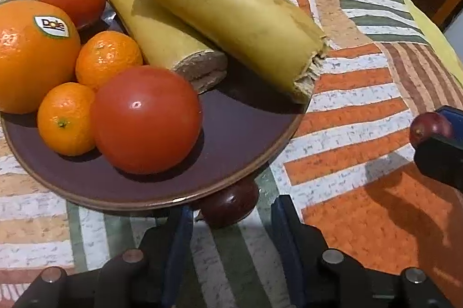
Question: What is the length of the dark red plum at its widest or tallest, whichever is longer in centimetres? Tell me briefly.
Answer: 2.7 centimeters.

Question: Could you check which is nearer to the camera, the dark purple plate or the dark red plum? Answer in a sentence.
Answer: The dark red plum is the nearer one.

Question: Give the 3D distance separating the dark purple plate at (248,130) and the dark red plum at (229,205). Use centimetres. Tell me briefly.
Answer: Looks like 3.9 centimeters.

